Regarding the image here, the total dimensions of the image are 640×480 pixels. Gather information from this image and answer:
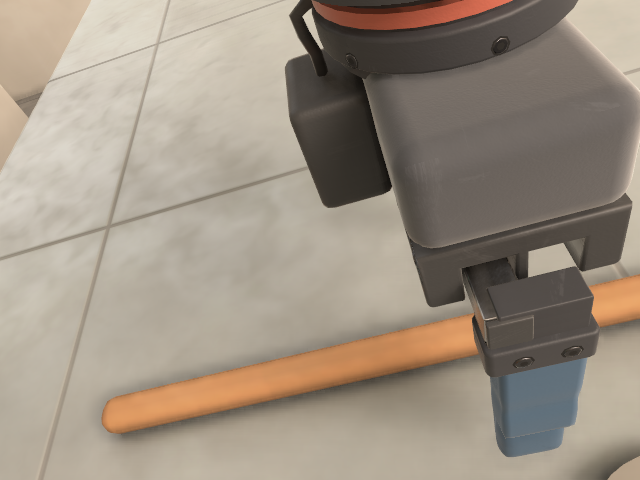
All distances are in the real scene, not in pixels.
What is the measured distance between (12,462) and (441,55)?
0.293m

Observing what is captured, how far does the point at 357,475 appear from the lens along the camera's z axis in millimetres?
216

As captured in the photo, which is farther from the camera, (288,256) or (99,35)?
(99,35)

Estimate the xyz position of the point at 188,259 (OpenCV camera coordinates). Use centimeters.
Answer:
(-8.6, 1.3, 33.5)

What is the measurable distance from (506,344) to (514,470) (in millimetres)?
114

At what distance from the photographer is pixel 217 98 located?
46.6cm

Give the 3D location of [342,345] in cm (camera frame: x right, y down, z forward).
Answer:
(1.1, 5.0, 24.2)

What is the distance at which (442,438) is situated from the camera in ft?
0.710

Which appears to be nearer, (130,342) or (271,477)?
(271,477)

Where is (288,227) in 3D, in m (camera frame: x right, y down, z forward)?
(-0.020, -0.008, 0.328)

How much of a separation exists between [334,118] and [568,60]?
55 millimetres

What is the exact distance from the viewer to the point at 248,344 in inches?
10.90

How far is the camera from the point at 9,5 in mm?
2232

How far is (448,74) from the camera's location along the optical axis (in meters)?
0.109

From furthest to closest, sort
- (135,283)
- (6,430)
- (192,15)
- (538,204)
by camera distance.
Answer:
(192,15) → (135,283) → (6,430) → (538,204)

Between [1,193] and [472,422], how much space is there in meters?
0.447

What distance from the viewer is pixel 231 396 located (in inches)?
9.58

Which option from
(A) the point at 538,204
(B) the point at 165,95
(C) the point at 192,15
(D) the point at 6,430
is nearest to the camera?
(A) the point at 538,204

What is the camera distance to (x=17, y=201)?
447 mm

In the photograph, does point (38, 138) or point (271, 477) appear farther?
point (38, 138)

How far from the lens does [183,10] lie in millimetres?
638

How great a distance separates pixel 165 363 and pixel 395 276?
0.444ft

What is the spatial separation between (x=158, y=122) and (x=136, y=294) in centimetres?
20.1
